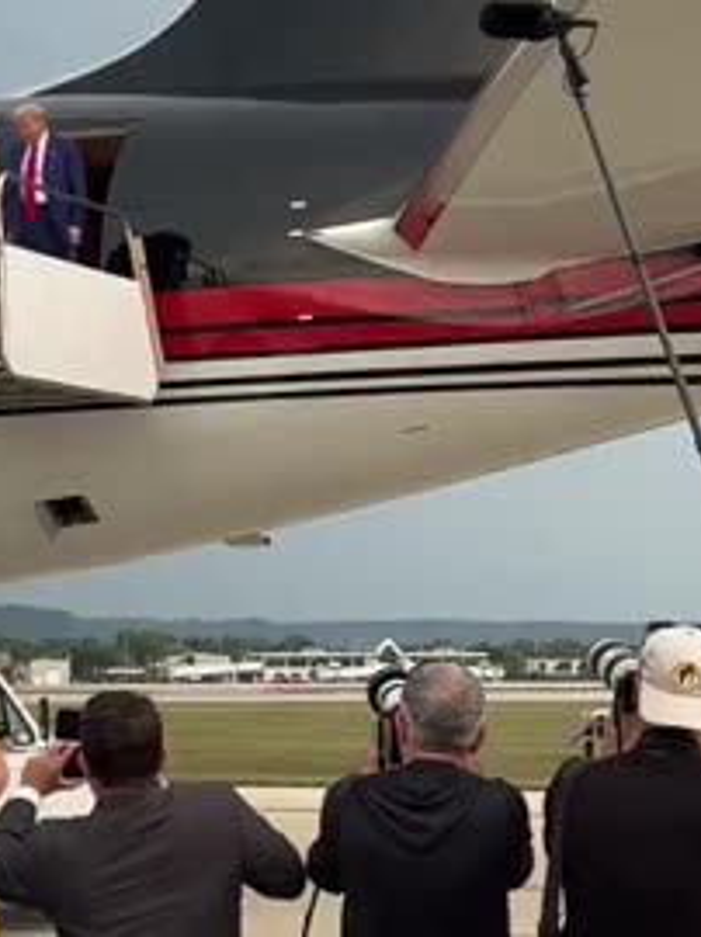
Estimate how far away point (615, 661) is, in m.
5.297
